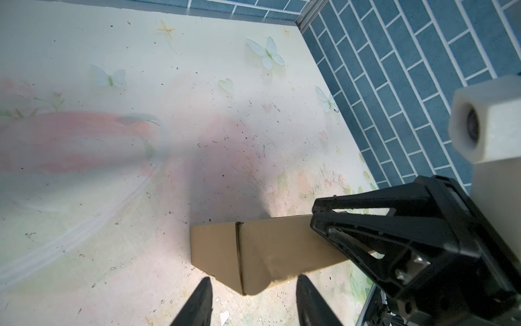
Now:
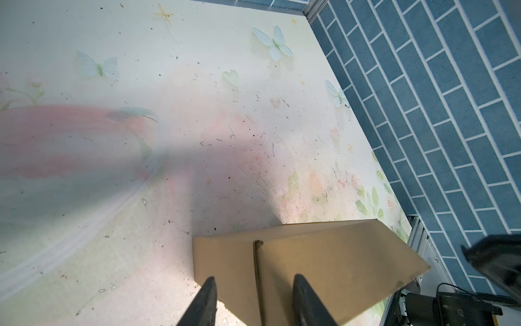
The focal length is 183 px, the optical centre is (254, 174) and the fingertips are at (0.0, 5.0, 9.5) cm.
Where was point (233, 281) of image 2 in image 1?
[220, 258]
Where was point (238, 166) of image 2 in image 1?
[231, 165]
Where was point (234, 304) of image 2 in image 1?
[222, 275]
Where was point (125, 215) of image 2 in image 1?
[132, 205]
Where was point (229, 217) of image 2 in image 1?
[223, 210]
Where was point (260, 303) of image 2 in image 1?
[241, 273]
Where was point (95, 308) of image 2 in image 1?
[107, 282]
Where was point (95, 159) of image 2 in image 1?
[107, 158]
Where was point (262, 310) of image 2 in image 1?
[242, 277]
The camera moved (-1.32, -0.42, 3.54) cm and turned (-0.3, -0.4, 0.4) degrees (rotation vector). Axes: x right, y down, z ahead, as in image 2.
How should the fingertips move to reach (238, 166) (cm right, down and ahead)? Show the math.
Match in image 1: (231, 165)
Lens distortion: small
With the camera's turn undone = (231, 165) rotated by (0.3, 0.4, -0.4) degrees = (232, 164)
Parallax in x = 232 - 238 = -6 px, too small to triangulate
Estimated depth ~ 29.5 cm
Right of the camera ~ -2.7 cm
Down from the camera ~ -1.2 cm
Offset = (right, down, depth) - fingertips = (-2.7, -1.2, 29.5) - (0.0, 5.0, 9.5) = (-2.7, -6.2, 20.0) cm
Would closing now pinch that exact spot? no
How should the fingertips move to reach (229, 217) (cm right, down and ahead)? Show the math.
Match in image 1: (223, 210)
Lens distortion: small
With the camera's turn undone = (223, 210) rotated by (0.3, 0.4, -0.4) degrees = (225, 209)
Parallax in y = 209 - 217 = -8 px, too small to triangulate
Estimated depth ~ 26.6 cm
Right of the camera ~ -3.6 cm
Down from the camera ~ 5.9 cm
Offset = (right, down, depth) - fingertips = (-3.6, 5.9, 26.6) - (0.0, 5.0, 9.5) = (-3.6, 0.9, 17.1) cm
Would closing now pinch that exact spot? no
